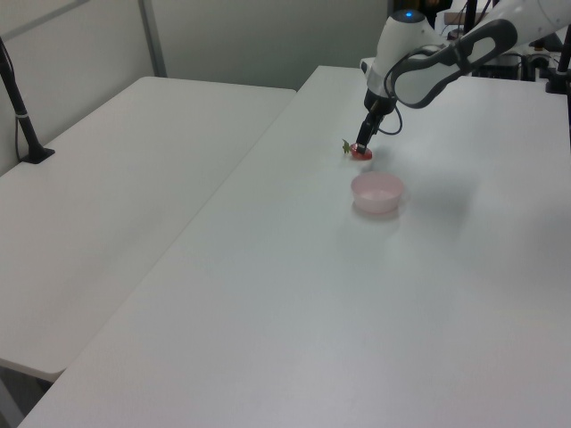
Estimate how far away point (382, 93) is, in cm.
122.0
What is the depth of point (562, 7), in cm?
90.6
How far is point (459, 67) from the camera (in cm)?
101.4
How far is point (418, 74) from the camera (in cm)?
105.4
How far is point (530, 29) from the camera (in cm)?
95.0
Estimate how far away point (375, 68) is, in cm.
120.0
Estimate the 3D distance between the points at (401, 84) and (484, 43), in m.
0.171
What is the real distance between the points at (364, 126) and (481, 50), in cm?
34.5
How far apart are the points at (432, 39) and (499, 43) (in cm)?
18.0
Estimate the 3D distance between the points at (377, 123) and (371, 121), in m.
0.031
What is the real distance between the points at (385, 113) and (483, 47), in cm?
32.3
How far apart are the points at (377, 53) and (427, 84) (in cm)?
17.5
